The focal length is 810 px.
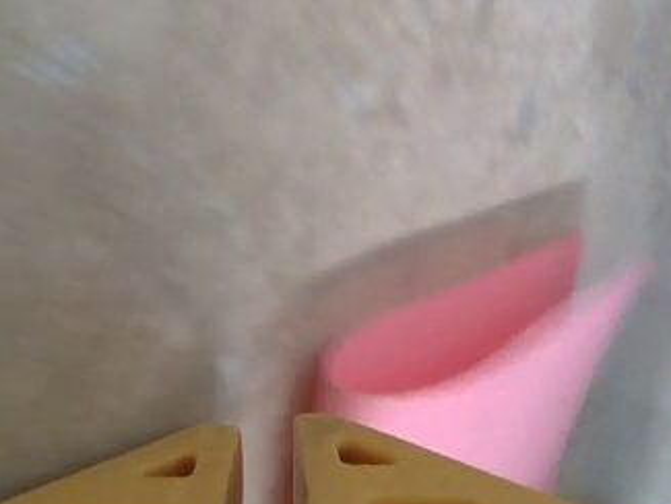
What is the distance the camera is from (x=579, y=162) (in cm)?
17.2

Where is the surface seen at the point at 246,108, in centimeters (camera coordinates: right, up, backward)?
(-1.0, 1.6, -8.9)

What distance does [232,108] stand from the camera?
8.8 centimetres

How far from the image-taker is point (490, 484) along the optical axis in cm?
7.8

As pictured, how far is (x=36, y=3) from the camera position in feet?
0.21

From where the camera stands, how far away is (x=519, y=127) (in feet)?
0.48

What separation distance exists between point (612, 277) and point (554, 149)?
0.06 meters

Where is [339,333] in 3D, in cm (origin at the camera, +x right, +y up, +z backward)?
(0.0, -1.1, -11.6)

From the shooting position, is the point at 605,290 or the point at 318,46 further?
the point at 605,290

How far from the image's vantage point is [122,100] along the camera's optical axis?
0.07 m

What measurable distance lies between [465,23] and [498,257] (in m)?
0.05

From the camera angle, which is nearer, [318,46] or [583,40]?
[318,46]

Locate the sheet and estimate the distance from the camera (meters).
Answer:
[467, 358], 0.151 meters

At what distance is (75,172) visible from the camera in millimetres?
73

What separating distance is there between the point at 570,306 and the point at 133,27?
0.447 ft

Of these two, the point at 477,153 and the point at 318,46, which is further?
the point at 477,153

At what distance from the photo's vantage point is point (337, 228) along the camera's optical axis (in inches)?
4.28

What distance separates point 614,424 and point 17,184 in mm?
203
